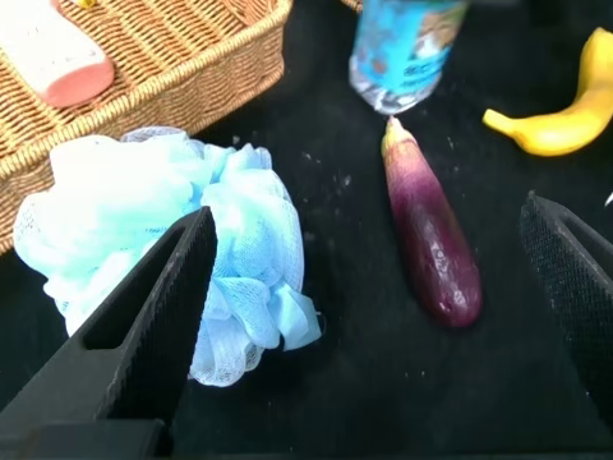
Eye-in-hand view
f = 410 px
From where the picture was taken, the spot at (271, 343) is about 20 centimetres away.
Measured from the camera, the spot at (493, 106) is 36 centimetres away.
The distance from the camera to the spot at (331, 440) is 25 centimetres.
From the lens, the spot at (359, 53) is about 30 centimetres away.
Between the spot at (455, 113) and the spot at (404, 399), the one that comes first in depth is the spot at (404, 399).
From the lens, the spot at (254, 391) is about 25 centimetres away.
